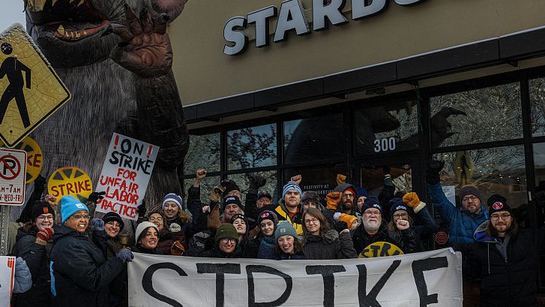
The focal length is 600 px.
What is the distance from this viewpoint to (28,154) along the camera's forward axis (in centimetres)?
495

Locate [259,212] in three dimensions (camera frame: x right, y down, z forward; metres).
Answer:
(-0.14, 0.62, 6.42)

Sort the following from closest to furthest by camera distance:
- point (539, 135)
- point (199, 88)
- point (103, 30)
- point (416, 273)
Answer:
point (103, 30), point (416, 273), point (539, 135), point (199, 88)

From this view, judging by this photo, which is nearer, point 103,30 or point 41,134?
point 103,30

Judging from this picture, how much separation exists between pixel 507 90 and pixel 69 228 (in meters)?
5.40

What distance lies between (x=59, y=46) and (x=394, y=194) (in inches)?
176

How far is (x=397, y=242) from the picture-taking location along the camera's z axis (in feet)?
18.0

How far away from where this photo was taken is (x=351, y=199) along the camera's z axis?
6.30 m

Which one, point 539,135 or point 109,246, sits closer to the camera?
point 109,246

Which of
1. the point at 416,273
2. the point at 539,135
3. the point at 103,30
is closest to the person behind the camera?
the point at 103,30

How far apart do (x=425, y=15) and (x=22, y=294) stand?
5881mm

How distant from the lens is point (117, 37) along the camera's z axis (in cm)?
433

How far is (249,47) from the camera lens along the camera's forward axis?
968 centimetres

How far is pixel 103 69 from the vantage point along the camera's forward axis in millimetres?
5413

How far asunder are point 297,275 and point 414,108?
3.96m

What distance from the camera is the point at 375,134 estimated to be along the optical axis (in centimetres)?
843

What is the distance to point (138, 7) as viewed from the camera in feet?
15.0

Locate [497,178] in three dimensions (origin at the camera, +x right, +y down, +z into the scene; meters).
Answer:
(2.62, 0.29, 7.27)

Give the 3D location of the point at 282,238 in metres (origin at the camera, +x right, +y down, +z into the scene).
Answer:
(0.08, 0.69, 4.91)

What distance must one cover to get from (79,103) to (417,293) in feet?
11.0

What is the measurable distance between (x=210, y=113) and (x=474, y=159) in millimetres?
3967

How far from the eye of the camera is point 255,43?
9578 mm

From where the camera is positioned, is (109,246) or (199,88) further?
(199,88)
